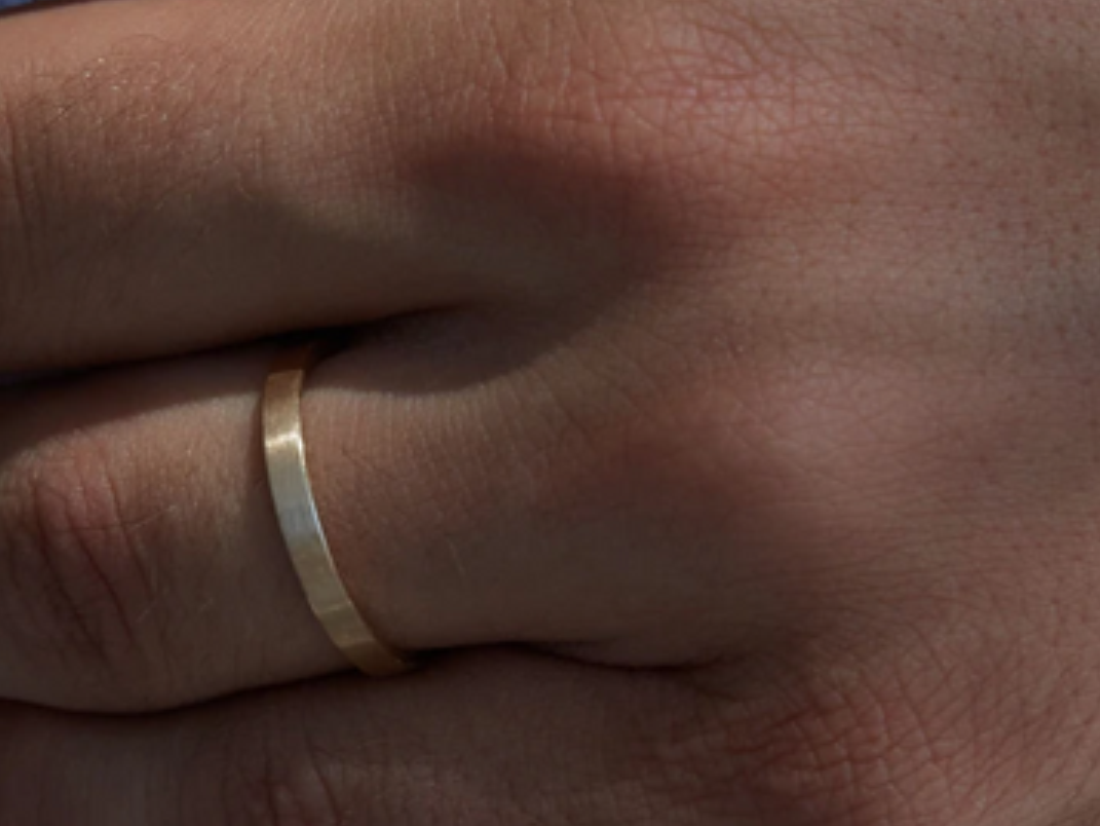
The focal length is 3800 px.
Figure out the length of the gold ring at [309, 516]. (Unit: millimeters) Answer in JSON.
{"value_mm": 20}
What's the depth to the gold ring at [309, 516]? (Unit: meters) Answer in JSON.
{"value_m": 0.231}
